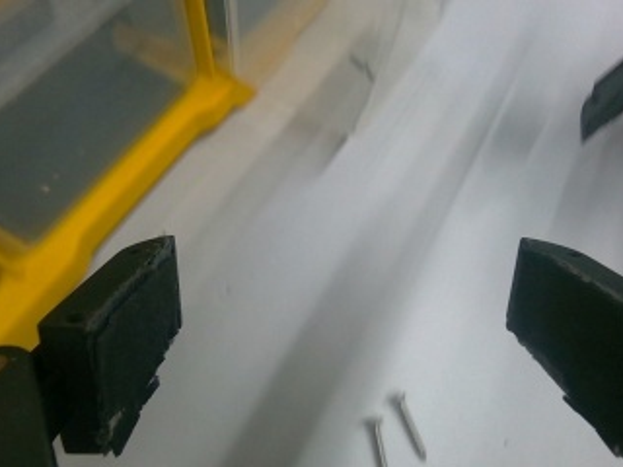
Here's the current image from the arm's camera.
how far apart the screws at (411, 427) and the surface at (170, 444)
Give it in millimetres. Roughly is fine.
Straight line: 92 mm.
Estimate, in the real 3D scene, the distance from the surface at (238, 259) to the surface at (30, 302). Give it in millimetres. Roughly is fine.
It's about 82 mm.
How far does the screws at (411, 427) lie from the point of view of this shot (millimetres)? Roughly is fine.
Approximately 165 mm.
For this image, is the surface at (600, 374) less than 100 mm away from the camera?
Yes
